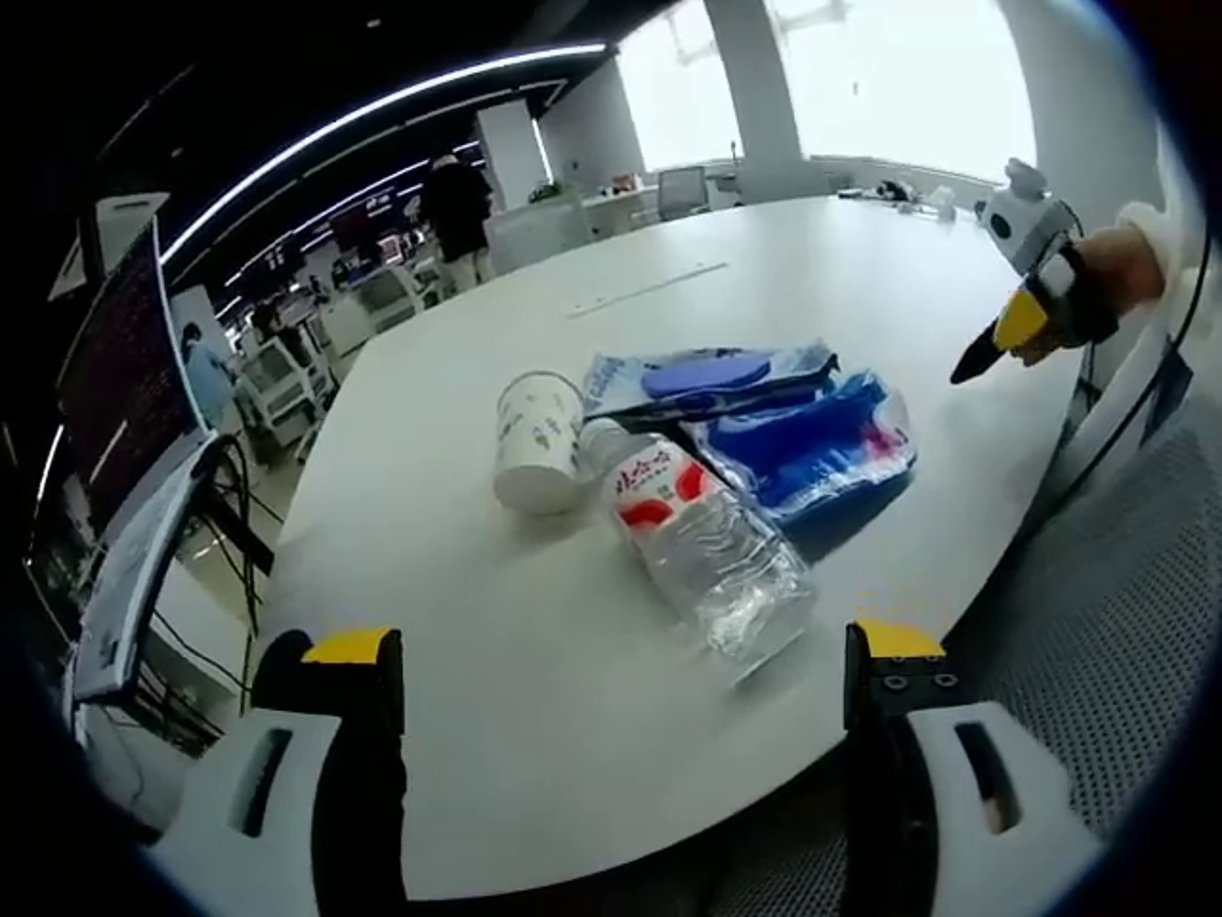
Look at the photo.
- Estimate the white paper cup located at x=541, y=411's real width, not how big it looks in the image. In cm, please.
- 5 cm
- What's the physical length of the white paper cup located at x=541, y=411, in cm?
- 10 cm
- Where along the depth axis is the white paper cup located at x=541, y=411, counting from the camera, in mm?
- 253 mm
